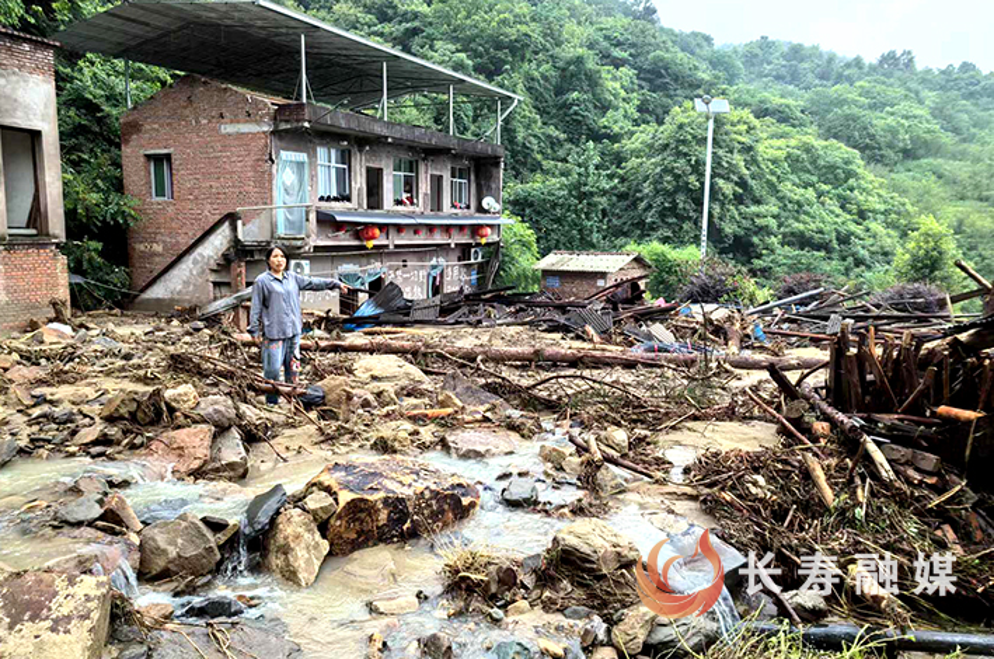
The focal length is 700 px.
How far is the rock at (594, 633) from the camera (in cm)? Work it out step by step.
Edges: (595, 615), (595, 646)
Physical size ≈ 19.2 cm
Apparent size = 646 - 615 = 31 px
Distance = focal length · physical size / apparent size = 700 · 19.2 / 31 = 433.5 cm
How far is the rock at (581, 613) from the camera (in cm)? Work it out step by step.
Edges: (563, 613), (596, 613)
Physical size ≈ 22.1 cm
Apparent size = 596 - 563 = 33 px
Distance = focal length · physical size / apparent size = 700 · 22.1 / 33 = 468.8 cm
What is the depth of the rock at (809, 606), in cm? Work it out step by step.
Edges: (784, 593), (827, 616)
Physical size ≈ 34.1 cm
Apparent size = √((827 - 784)² + (616 - 593)²) = 49 px
Distance = focal length · physical size / apparent size = 700 · 34.1 / 49 = 487.1 cm
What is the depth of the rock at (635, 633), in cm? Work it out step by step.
Edges: (643, 605), (620, 651)
Physical size ≈ 32.2 cm
Apparent size = √((643 - 620)² + (651 - 605)²) = 51 px
Distance = focal length · physical size / apparent size = 700 · 32.2 / 51 = 442.0 cm
